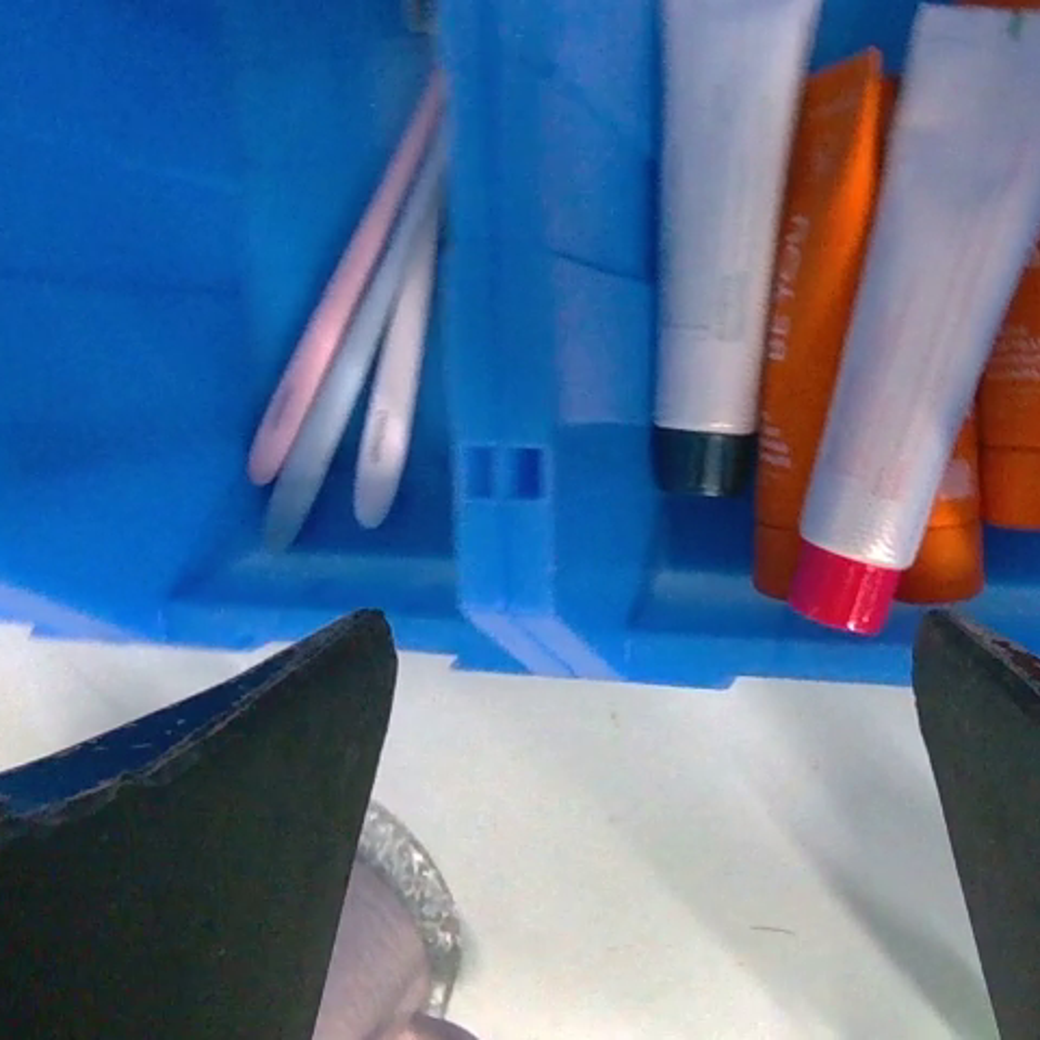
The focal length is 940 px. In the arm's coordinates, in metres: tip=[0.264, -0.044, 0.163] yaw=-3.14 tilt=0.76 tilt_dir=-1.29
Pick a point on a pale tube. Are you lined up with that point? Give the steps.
Pale tube: pixel (1006, 66)
Spot straight below the gripper: (764, 514)
Gap right in the picture ≈ 0.059 m
Gap up in the picture ≈ 0.117 m
Picture right, in the arm's axes = (cos(yaw), sin(yaw)) = (cos(-3.14), sin(-3.14)) = (-1.000, -0.002)
Picture up, in the arm's axes = (-sin(yaw), cos(yaw)) = (0.002, -1.000)
Move = gap right * picture right + gap up * picture up = 0.059 * (-1.000, -0.002) + 0.117 * (0.002, -1.000) = (-0.059, -0.117) m
New position = tip + move = (0.264, -0.044) + (-0.059, -0.117) = (0.205, -0.161) m
Distance to move = sqrt((-0.059)^2 + (-0.117)^2) = 0.131 m
Lined up (within 0.02 m)? 0.131 >= 0.02, so no
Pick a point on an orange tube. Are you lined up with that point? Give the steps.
Orange tube: pixel (833, 178)
Spot straight below the gripper: (764, 514)
Gap right in the picture ≈ 0.017 m
Gap up in the picture ≈ 0.092 m
Picture right, in the arm's axes = (cos(yaw), sin(yaw)) = (cos(-3.14), sin(-3.14)) = (-1.000, -0.002)
Picture up, in the arm's axes = (-sin(yaw), cos(yaw)) = (0.002, -1.000)
Move = gap right * picture right + gap up * picture up = 0.017 * (-1.000, -0.002) + 0.092 * (0.002, -1.000) = (-0.017, -0.092) m
New position = tip + move = (0.264, -0.044) + (-0.017, -0.092) = (0.247, -0.136) m
Distance to move = sqrt((-0.017)^2 + (-0.092)^2) = 0.094 m
Lined up (within 0.02 m)? 0.094 >= 0.02, so no
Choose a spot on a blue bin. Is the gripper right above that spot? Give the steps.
Blue bin: pixel (48, 185)
Spot straight below the gripper: (764, 514)
Gap right in the picture ≈ -0.186 m
Gap up in the picture ≈ 0.091 m
Picture right, in the arm's axes = (cos(yaw), sin(yaw)) = (cos(-3.14), sin(-3.14)) = (-1.000, -0.002)
Picture up, in the arm's axes = (-sin(yaw), cos(yaw)) = (0.002, -1.000)
Move = gap right * picture right + gap up * picture up = -0.186 * (-1.000, -0.002) + 0.091 * (0.002, -1.000) = (0.186, -0.091) m
New position = tip + move = (0.264, -0.044) + (0.186, -0.091) = (0.450, -0.135) m
Distance to move = sqrt(0.186^2 + (-0.091)^2) = 0.207 m
Lined up (within 0.02 m)? 0.207 >= 0.02, so no
